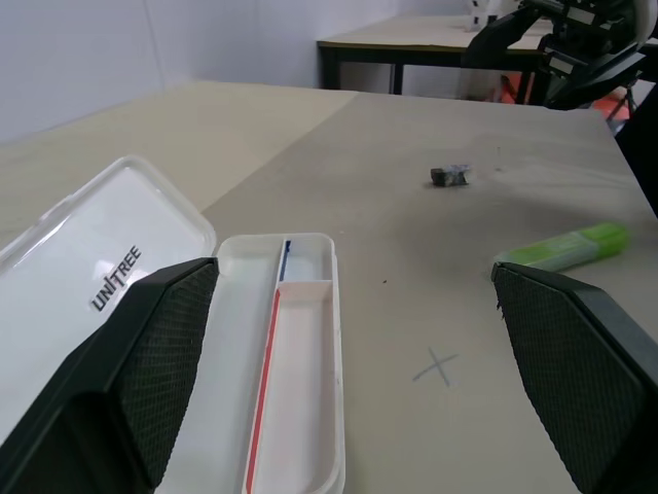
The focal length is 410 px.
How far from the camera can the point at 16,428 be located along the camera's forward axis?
54 mm

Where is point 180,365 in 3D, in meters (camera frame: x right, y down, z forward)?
(-0.028, 0.022, 0.077)

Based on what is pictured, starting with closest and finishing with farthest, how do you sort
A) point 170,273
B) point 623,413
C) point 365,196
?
point 623,413
point 170,273
point 365,196

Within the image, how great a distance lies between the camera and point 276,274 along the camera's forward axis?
279mm

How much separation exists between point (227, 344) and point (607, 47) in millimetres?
313

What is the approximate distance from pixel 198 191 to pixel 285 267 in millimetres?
167

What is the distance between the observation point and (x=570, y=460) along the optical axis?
2.82 inches

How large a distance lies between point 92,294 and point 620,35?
0.346m

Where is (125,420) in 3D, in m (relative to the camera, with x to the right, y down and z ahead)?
(-0.030, 0.025, 0.060)

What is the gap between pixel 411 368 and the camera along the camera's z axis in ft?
0.679

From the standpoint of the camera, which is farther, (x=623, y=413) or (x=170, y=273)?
(x=170, y=273)

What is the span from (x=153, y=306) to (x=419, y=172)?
38.4cm

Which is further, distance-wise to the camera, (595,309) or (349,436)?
(349,436)

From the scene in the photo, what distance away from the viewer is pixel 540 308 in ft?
0.268

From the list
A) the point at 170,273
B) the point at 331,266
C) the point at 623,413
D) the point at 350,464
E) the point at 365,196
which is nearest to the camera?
the point at 623,413

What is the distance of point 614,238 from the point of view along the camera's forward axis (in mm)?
287

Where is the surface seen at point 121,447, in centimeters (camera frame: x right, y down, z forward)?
(-3.2, 3.0, 6.2)

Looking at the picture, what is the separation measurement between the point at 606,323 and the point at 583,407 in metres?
0.015

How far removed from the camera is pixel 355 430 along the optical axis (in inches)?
7.06

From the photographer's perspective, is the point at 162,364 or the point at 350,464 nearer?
the point at 162,364

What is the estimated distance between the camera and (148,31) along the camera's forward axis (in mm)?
699

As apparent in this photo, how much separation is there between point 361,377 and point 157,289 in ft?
0.489

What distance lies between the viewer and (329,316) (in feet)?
0.790
